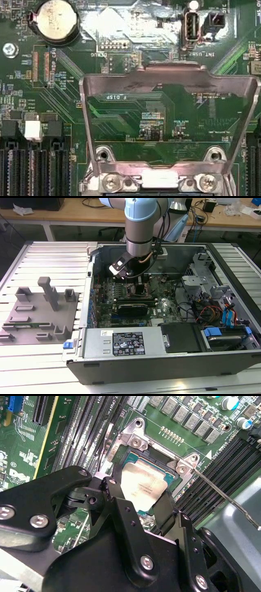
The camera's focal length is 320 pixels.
Taking 0.08 meters as the threshold, is the spot at pixel (121, 193) beyond it from the camera? Yes or no? yes
Less than 0.2 meters between the lens and the spot at pixel (245, 62)? Yes or no? yes
Estimate the distance between the camera and the spot at pixel (72, 189). 0.157 meters
Length of the straight line joining the spot at pixel (245, 62) and the spot at pixel (33, 100)? 0.109 meters
If you measured straight from the spot at pixel (24, 109) to the spot at pixel (72, 189) with a ruler, what would you get? 0.046 meters
